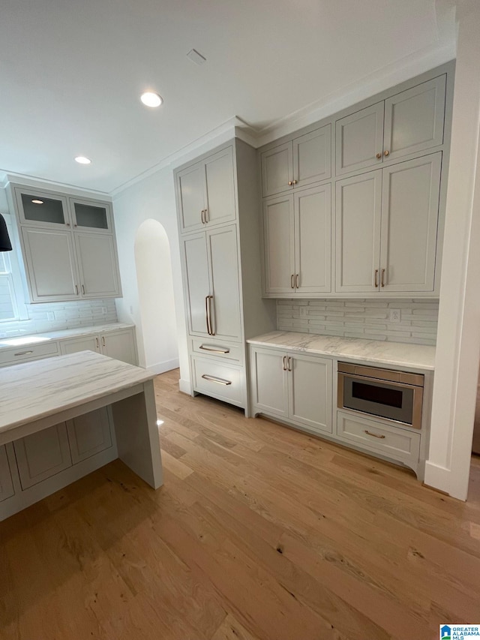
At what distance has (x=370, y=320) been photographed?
2.44 metres

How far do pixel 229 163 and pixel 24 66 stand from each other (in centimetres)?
152

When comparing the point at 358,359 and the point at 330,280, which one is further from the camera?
the point at 330,280

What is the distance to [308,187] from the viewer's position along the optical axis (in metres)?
2.36

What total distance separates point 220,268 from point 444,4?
7.20 ft

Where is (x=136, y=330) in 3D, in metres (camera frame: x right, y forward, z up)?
(-1.67, 4.21, -0.17)

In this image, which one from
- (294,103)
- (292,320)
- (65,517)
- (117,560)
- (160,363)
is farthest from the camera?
(160,363)

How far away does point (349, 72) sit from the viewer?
1.86 m

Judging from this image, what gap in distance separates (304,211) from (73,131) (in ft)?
7.39

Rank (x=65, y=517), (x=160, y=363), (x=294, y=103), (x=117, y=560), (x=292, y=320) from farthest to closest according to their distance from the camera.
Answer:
(x=160, y=363) → (x=292, y=320) → (x=294, y=103) → (x=65, y=517) → (x=117, y=560)

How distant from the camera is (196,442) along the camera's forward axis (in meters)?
2.44

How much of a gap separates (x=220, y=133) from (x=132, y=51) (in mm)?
1065

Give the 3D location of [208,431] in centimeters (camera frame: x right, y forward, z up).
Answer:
(-31, 261, -111)

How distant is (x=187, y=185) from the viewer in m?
2.90

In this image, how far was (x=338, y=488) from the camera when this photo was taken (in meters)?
1.84

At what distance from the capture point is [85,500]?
1.84 metres

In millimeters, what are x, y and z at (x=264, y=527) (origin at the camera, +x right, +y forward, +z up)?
(148, 1576, -1258)

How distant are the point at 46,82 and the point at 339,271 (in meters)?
2.55

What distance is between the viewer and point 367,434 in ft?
6.85

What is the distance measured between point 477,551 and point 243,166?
319cm

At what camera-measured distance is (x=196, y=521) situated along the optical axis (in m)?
1.64

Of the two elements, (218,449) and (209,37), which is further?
(218,449)

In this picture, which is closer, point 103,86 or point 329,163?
point 103,86
